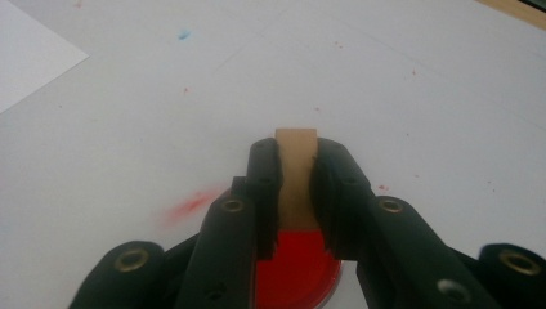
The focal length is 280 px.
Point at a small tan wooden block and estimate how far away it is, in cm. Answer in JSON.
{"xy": [296, 139], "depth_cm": 10.8}
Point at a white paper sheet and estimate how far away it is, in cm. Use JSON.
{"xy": [39, 56], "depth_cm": 20.9}
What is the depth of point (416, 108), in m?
0.235
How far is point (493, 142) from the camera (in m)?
0.230
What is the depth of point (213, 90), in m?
0.215
